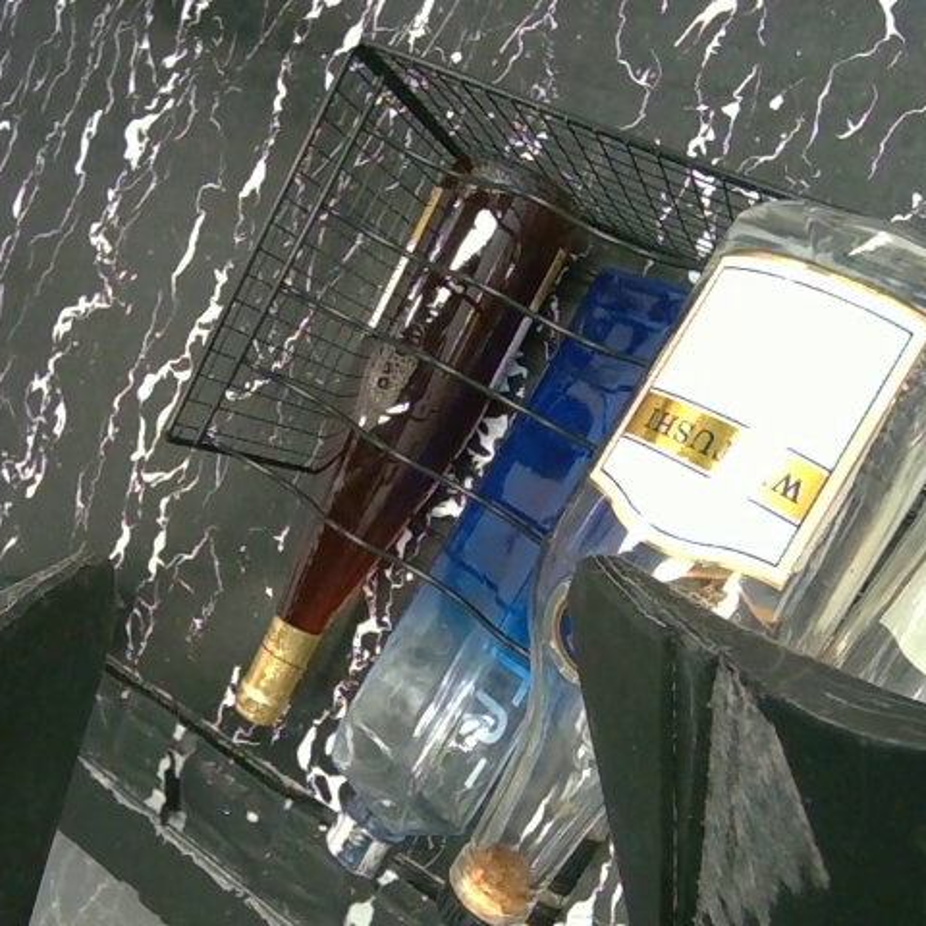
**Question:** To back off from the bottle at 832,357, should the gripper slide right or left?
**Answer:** left

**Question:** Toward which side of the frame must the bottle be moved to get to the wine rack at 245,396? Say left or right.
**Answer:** left

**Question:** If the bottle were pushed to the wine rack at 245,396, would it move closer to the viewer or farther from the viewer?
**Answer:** farther

